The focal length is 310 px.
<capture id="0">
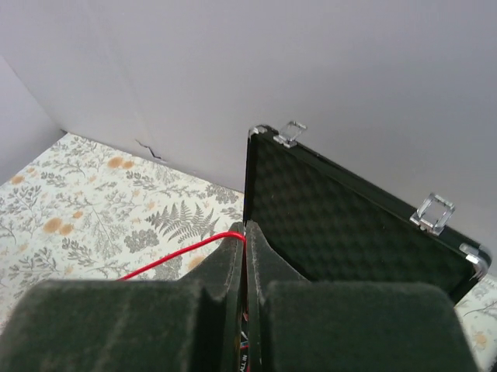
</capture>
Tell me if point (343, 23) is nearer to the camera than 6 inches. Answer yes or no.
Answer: no
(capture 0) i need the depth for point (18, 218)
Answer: 26.9 inches
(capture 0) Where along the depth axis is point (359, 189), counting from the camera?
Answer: 12.8 inches
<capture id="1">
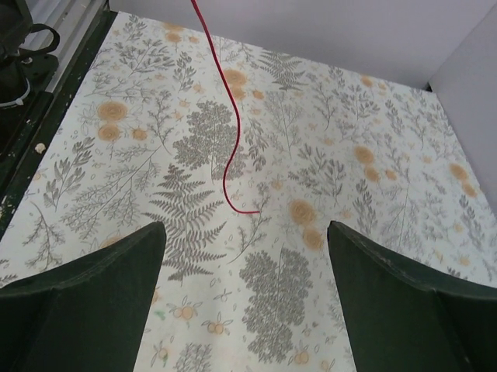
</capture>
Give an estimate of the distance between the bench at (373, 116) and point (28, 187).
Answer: 22.4 inches
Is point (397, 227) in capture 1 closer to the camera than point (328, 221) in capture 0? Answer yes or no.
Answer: no
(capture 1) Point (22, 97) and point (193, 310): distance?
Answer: 13.7 inches
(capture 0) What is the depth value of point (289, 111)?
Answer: 18.3 inches
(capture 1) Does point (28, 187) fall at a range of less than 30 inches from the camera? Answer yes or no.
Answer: yes
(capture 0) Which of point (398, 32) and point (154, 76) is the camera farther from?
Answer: point (154, 76)
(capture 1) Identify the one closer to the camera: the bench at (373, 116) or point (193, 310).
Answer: point (193, 310)
